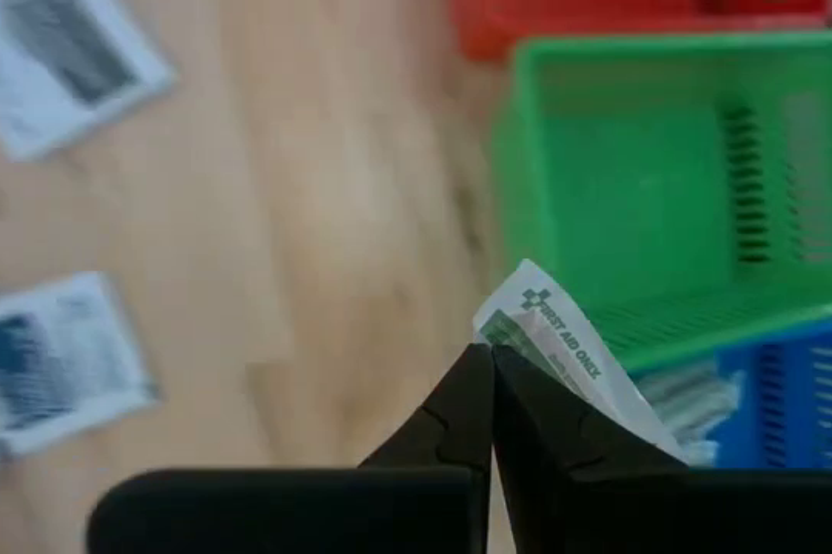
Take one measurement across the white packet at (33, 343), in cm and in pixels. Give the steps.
True span ≈ 5.0 cm
Edges: (14, 294), (70, 434)
Span in the image = √((70 − 14)² + (434 − 294)²) = 151 px
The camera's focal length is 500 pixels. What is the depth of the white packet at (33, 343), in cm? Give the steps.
Distance = focal length × true span ÷ span in the image = 500 × 5.0 ÷ 151 = 16.6 cm
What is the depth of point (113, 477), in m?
0.175
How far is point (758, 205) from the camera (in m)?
0.238
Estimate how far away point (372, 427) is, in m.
0.205
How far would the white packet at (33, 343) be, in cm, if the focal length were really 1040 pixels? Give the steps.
Distance = focal length × true span ÷ span in the image = 1040 × 5.0 ÷ 151 = 34.4 cm
